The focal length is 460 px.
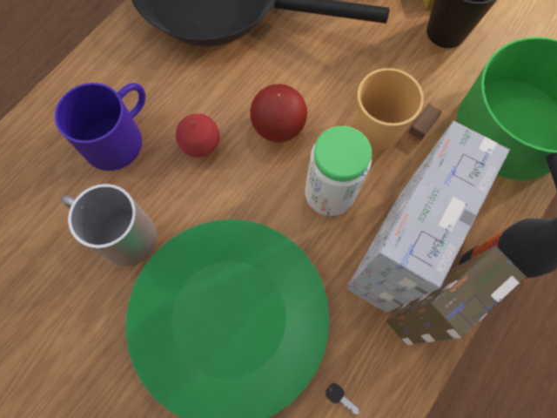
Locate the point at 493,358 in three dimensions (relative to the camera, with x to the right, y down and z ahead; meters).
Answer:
(0.588, 0.409, 1.272)

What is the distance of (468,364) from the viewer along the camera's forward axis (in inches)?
49.87

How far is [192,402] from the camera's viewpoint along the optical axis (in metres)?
0.550

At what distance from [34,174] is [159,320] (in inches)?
11.11

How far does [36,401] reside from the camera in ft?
1.845

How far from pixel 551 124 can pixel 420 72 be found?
20.3 cm

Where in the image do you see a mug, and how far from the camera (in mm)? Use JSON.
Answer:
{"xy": [97, 118], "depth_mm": 673}

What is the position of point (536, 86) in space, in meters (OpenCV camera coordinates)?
(0.388, -0.184, 0.698)

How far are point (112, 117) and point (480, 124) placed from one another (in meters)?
0.515

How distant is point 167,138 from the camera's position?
0.675 m

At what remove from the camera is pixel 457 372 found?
1.260 meters

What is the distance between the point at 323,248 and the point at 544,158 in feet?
0.986

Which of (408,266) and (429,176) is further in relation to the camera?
(429,176)

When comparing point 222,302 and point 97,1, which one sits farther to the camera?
point 97,1

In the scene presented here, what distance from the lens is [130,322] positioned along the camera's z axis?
0.575 m

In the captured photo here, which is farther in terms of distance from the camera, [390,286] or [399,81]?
[399,81]

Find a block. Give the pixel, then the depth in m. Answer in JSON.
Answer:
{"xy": [425, 122], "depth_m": 0.663}

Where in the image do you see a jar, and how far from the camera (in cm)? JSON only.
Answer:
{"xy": [337, 170], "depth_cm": 51.1}

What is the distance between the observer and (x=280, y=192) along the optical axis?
649 millimetres

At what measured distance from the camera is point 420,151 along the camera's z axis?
67.1cm

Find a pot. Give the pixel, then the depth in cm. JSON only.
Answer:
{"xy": [546, 115], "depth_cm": 68.5}
